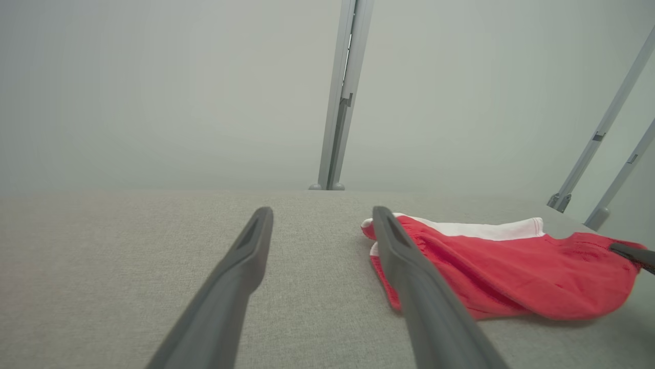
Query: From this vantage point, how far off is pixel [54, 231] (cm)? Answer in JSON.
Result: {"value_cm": 25.9}
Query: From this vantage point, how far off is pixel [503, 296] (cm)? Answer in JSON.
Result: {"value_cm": 23.5}
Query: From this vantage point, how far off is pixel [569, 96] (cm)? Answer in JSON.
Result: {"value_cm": 78.2}
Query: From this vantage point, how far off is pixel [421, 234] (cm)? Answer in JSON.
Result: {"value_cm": 26.7}
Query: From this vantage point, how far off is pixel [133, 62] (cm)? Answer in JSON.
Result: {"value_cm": 49.6}
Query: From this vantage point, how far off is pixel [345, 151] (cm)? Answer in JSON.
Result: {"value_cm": 72.5}
